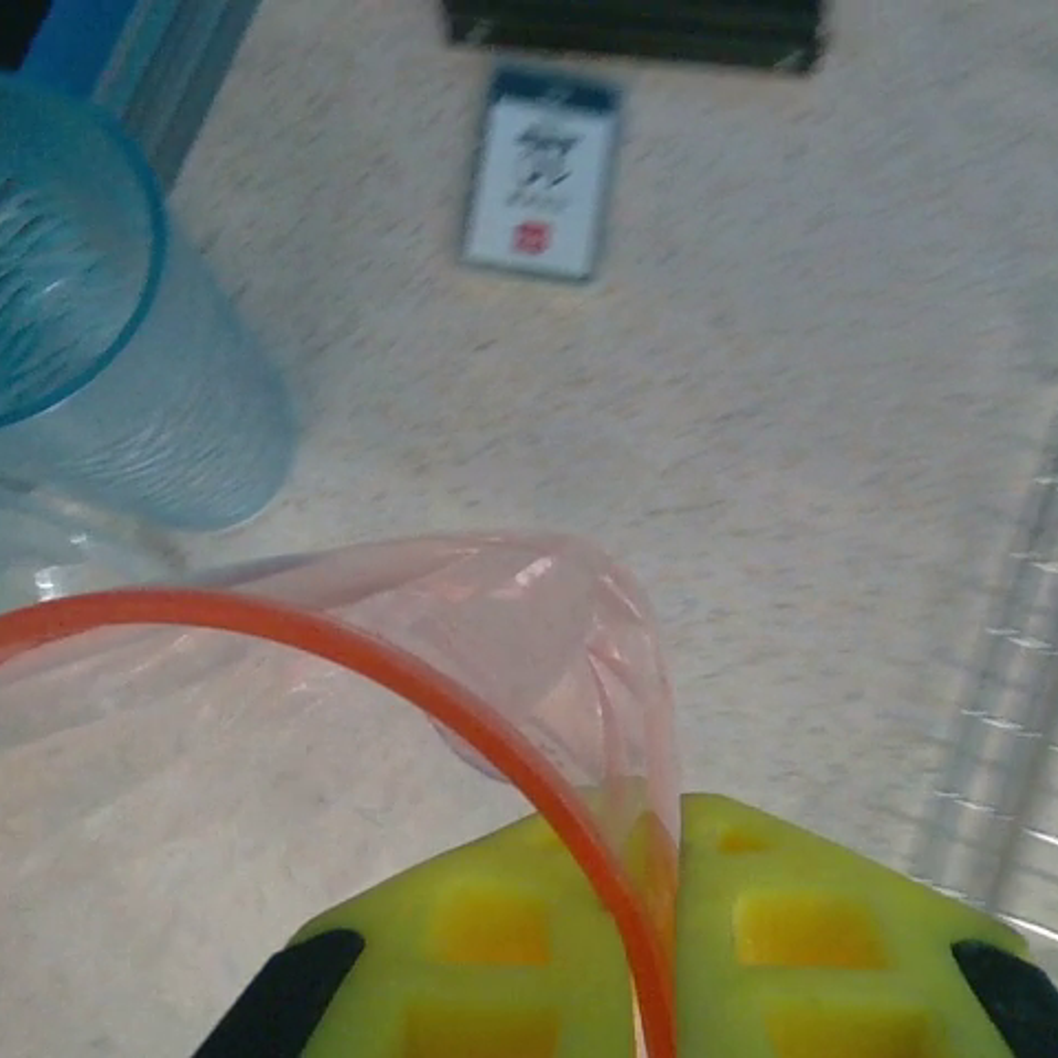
Input: Claim one: the small label card at [541, 175] sits left of the blue tumbler. Claim two: the small label card at [541, 175] sits right of the blue tumbler. Which claim is true, the first claim or the second claim?
Output: the second claim
Input: If a tracker's offset is estimated x minus true x (rightward positive), and it put the estimate on the blue tumbler when the truth was the pink cup, is the offset positive or negative?
Output: negative
